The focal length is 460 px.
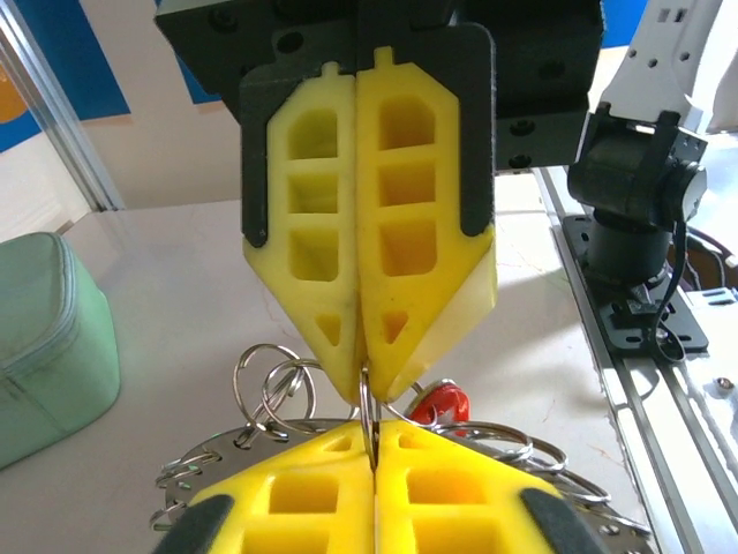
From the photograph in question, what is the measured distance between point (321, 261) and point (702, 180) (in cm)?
33.7

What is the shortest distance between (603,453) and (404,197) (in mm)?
279

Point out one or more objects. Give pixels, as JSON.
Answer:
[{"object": "keyring", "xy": [220, 451]}, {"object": "red-tagged key", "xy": [442, 406]}]

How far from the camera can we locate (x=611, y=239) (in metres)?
0.375

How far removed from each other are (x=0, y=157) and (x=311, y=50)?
77.2cm

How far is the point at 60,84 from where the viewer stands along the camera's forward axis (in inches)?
27.80

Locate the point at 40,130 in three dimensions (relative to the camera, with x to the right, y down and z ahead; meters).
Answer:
(-0.523, -0.231, 0.713)

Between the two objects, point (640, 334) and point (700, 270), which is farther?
point (700, 270)

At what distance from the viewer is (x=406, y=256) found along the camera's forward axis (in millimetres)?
91

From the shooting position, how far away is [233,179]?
76.9 cm

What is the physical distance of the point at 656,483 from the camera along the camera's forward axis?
10.67 inches

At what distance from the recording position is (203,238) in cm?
61.0

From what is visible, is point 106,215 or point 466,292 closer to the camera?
point 466,292

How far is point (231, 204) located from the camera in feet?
2.224

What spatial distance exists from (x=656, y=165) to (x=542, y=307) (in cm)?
14.8

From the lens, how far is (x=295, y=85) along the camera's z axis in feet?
0.303

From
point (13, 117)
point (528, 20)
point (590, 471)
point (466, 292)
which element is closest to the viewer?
point (466, 292)

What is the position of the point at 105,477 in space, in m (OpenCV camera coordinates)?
(-0.198, 0.150, 0.336)
